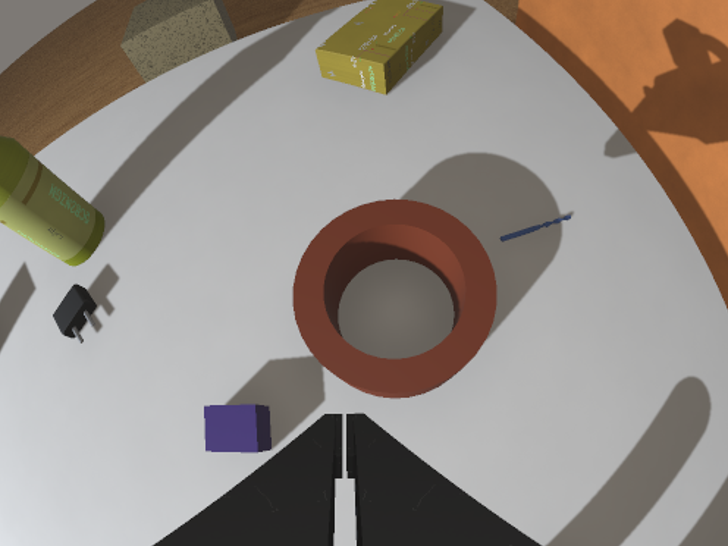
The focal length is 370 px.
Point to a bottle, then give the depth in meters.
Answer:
[22, 193], 0.197 meters

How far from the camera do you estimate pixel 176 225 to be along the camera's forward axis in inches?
11.26

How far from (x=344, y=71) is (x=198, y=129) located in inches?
6.16

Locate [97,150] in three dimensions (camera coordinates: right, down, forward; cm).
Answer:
(-32.0, -15.2, 35.0)

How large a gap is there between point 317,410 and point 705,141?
0.468 m

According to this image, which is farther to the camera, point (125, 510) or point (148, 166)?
point (148, 166)

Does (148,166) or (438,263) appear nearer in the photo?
(438,263)

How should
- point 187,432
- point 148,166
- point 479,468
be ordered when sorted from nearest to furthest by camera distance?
point 479,468 < point 187,432 < point 148,166

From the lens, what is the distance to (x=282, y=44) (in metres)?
0.374

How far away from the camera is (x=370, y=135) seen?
0.299 metres

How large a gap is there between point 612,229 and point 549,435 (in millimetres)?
163

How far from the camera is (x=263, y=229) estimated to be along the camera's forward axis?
0.897ft

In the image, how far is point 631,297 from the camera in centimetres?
22.3

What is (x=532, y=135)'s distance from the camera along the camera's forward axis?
0.933 ft

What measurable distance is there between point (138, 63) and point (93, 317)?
4.358ft

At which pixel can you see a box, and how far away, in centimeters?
(380,43), 29.7 centimeters

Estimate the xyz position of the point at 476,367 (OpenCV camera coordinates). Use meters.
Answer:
(0.071, 0.059, 0.219)

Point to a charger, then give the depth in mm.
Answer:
(75,311), 245 mm

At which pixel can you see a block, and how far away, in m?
(237, 427), 0.195 m

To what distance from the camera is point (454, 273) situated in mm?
213

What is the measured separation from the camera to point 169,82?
1.241 ft
